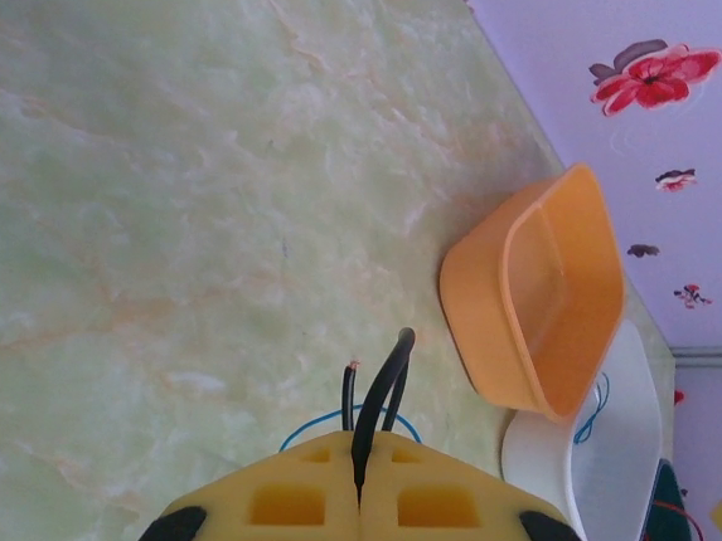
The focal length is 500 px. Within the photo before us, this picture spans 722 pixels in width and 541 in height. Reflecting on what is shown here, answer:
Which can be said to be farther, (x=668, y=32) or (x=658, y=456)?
(x=658, y=456)

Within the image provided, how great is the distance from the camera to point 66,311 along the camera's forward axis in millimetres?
199

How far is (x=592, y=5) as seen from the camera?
1.596 ft

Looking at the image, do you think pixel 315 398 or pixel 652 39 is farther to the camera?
pixel 652 39

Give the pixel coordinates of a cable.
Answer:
(384, 373)

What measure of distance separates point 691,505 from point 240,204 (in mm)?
904

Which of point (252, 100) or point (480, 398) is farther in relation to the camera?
point (480, 398)

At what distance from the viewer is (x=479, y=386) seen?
1.285ft

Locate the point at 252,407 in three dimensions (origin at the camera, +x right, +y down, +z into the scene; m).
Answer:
(-0.056, 0.071, 0.256)

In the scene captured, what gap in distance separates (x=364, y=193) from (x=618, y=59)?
36.5 centimetres

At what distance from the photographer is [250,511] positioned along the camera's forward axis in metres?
0.067

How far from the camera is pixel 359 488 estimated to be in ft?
0.231

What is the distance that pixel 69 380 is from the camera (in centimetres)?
19.6

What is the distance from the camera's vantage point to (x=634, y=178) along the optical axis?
0.638m

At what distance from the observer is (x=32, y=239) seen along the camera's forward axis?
19.3 cm

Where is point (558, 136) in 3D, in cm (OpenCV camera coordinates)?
(24.7, -16.8, 62.1)

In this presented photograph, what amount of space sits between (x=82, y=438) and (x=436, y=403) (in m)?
0.242

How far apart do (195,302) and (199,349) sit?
0.023 metres
